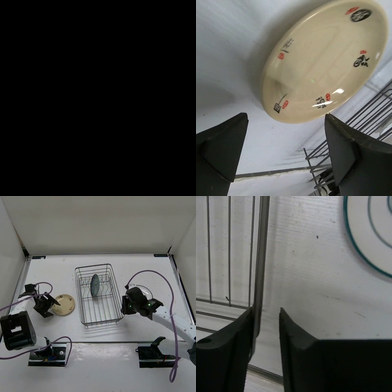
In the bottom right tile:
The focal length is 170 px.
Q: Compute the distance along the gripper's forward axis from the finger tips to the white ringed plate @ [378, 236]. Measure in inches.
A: That'd be 3.5 in.
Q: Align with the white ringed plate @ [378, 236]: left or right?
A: Right, judging by the image.
